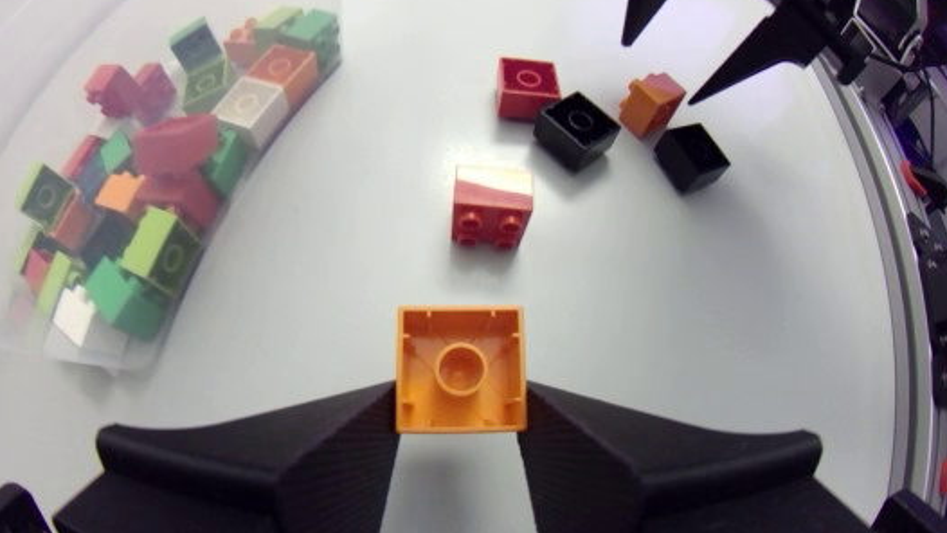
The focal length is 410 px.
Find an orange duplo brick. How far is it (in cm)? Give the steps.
Location: (461, 382)
Edges: (460, 308), (460, 431)
Size in the image = 431 − 308 = 123 px
Physical size ≈ 3.1 cm
Depth = focal length × physical size ÷ size in the image = 410 × 3.1 ÷ 123 = 10.3 cm
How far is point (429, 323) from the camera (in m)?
0.103
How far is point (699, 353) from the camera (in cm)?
16.8
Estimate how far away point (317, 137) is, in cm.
20.4
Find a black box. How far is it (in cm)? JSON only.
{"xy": [577, 130], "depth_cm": 18.8}
